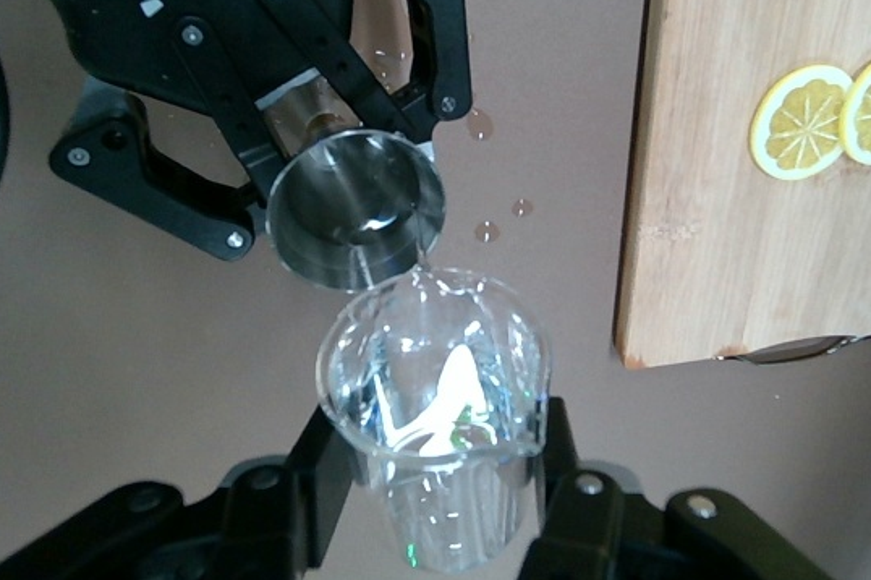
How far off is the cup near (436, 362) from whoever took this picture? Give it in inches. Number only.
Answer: 6
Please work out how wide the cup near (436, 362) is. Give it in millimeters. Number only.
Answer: 49
